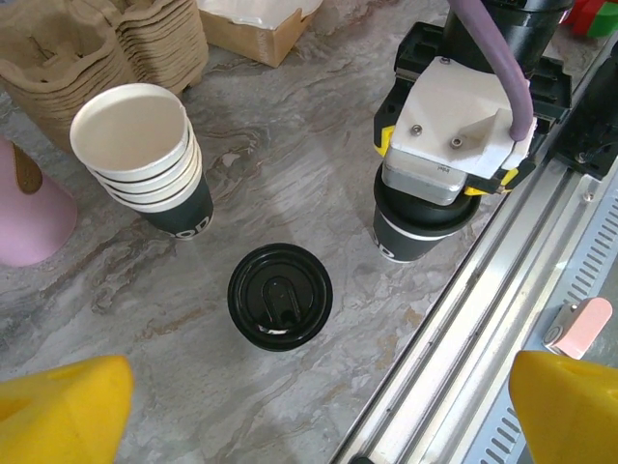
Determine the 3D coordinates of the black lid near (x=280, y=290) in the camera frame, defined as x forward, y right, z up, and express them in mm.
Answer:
[339, -30, -52]
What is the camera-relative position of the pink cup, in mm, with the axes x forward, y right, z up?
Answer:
[370, -273, 24]
